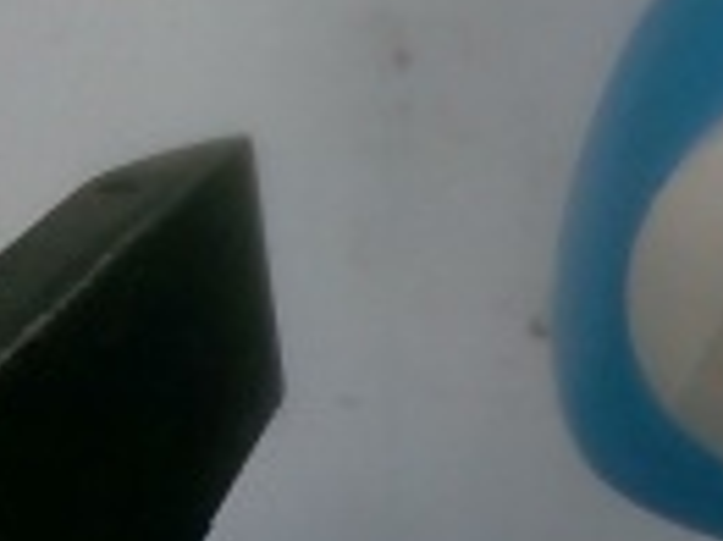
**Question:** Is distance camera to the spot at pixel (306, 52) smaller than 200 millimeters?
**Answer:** no

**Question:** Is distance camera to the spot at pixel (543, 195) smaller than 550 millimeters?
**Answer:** yes

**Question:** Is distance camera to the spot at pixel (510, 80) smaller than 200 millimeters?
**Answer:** no

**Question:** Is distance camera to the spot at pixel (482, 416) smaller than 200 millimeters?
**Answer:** no

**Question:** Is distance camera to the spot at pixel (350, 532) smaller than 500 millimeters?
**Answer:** yes

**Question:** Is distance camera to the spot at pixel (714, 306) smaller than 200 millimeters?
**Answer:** yes

